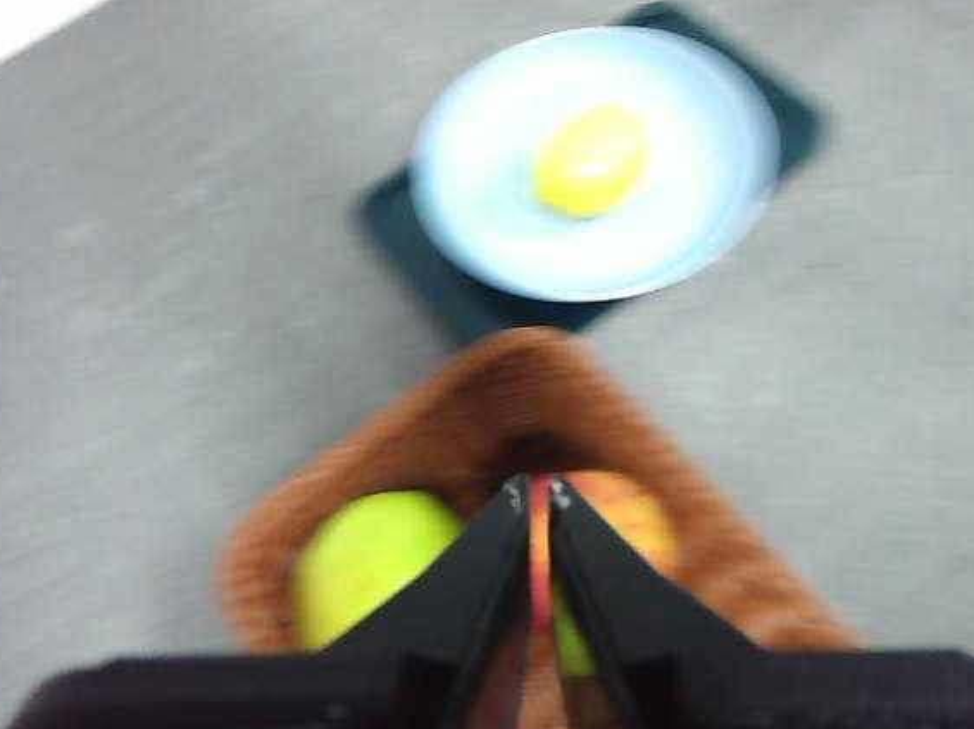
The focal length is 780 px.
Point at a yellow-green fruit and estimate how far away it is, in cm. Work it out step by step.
Pixel: (385, 536)
Opposite edges: (295, 606), (436, 498)
Apparent span = √((436 − 295)² + (606 − 498)²) = 178 px
Real span ≈ 7.5 cm
Distance = focal length × real span / apparent span = 780 × 7.5 / 178 = 32.9 cm
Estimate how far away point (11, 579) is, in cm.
42.7
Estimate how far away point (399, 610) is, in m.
0.087
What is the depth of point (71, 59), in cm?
61.1
